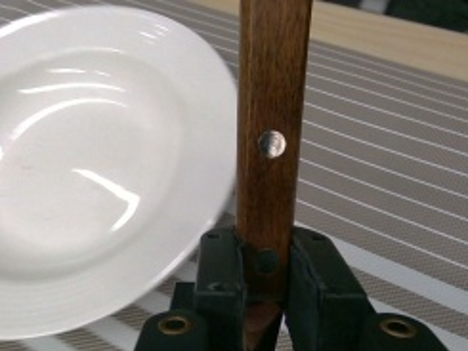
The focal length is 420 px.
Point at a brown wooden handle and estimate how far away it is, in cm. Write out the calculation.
Location: (287, 42)
Edges: (238, 148), (299, 150)
Apparent size = √((299 − 238)² + (150 − 148)²) = 61 px
Physical size ≈ 1.1 cm
Distance = focal length × physical size ÷ apparent size = 420 × 1.1 ÷ 61 = 7.6 cm
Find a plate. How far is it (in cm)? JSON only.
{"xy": [54, 172], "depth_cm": 25.2}
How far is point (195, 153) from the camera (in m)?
0.218
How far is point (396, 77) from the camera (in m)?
0.262
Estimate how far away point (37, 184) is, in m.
0.250
